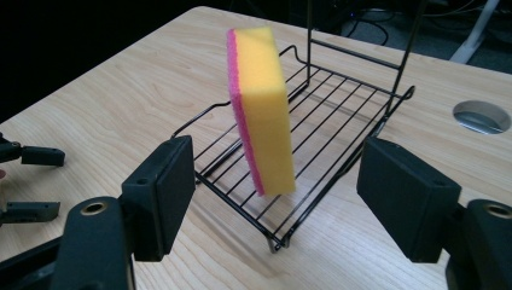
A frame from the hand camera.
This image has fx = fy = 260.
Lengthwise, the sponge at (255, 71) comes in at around 11.8cm.
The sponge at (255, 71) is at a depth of 13.9cm.
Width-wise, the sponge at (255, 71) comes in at 2.8cm.
